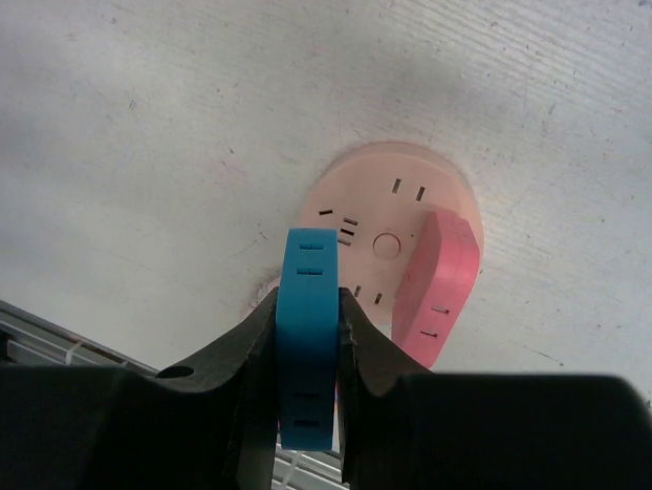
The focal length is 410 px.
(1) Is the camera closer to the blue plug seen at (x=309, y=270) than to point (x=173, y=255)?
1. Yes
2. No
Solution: 1
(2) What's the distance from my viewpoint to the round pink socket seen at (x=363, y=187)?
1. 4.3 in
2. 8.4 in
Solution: 2
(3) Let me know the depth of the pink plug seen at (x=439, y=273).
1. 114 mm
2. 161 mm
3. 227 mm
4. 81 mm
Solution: 2
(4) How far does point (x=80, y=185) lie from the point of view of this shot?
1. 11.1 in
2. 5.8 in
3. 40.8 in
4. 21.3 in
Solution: 1
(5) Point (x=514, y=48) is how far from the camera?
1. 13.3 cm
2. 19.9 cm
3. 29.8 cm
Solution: 2
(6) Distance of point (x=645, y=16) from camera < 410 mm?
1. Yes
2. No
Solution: 1
